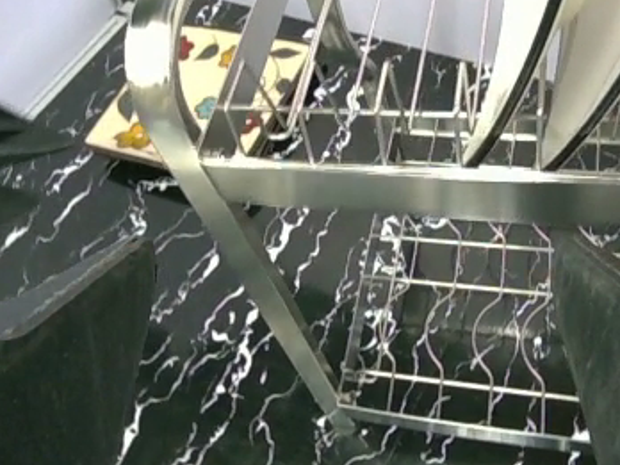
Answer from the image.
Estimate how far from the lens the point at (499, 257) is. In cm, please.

It's 63.4 centimetres away.

